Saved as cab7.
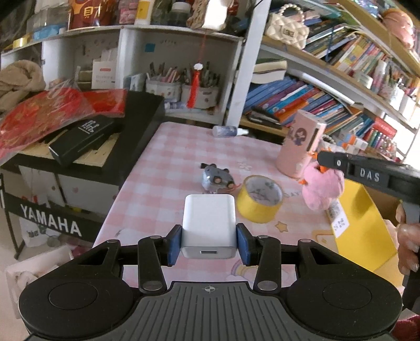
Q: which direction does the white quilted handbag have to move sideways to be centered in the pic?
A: Left
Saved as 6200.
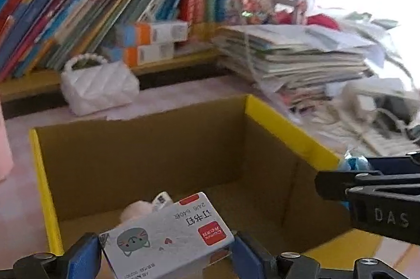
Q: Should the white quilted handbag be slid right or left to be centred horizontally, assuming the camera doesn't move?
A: Right
